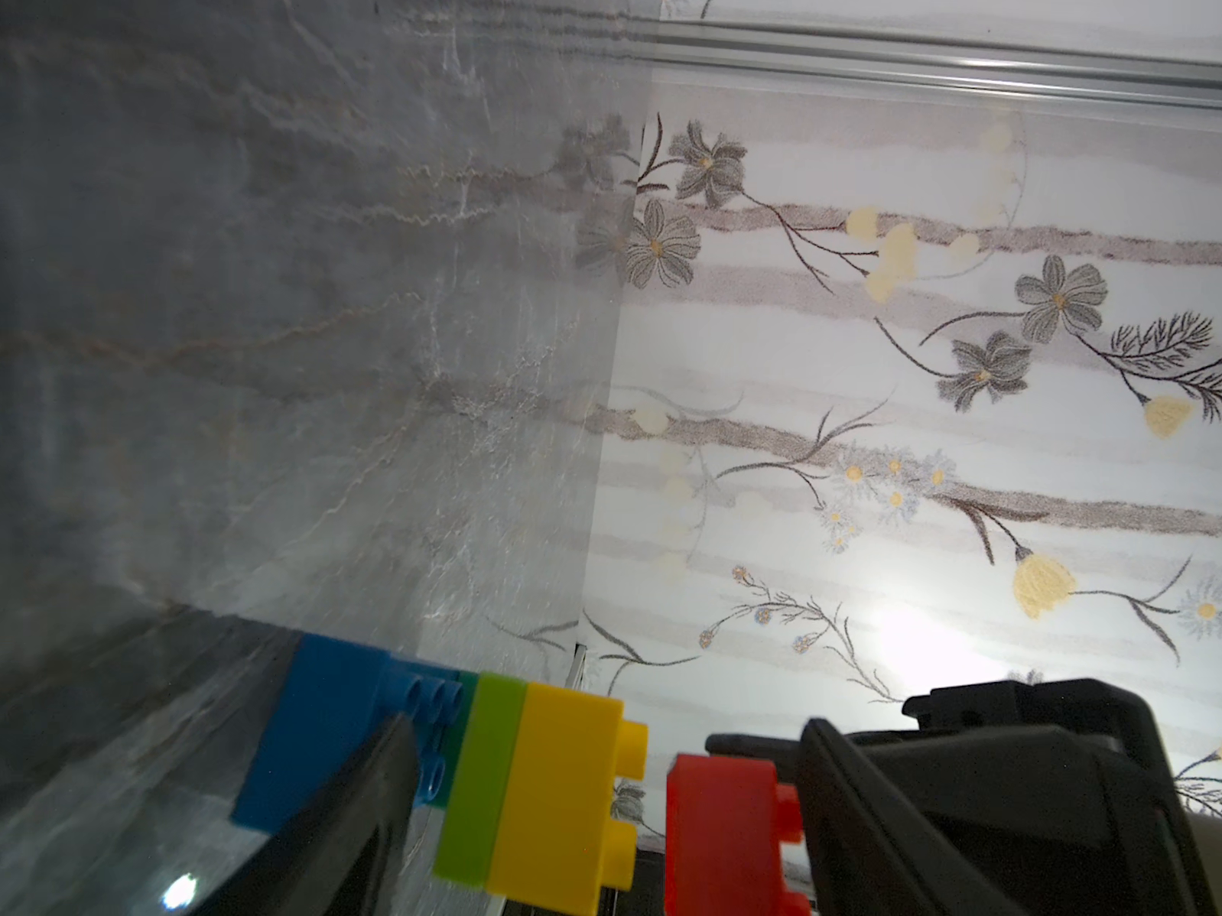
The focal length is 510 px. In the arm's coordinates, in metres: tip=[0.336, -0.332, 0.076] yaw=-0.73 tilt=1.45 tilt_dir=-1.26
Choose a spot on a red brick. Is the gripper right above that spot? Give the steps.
Red brick: pixel (717, 842)
Going straight down, the gripper lands at: (567, 738)
Offset right in the picture ≈ -0.012 m (measured in the arm's xy plane; from this camera angle, the point appears right of the landing spot)
Offset up in the picture ≈ -0.012 m
Picture right, in the arm's axes = (cos(yaw), sin(yaw)) = (cos(-0.73), sin(-0.73)) = (0.745, -0.667)
Picture up, in the arm's axes = (-sin(yaw), cos(yaw)) = (0.667, 0.745)
Move = offset right * picture right + offset up * picture up = -0.012 * (0.745, -0.667) + (-0.012) * (0.667, 0.745) = (-0.017, -0.001) m
Goal = tip + move = (0.336, -0.332) + (-0.017, -0.001) = (0.319, -0.333) m
Distance to move = sqrt((-0.017)^2 + (-0.001)^2) = 0.017 m
Lined up (within 0.02 m)? 0.017 < 0.02, so yes
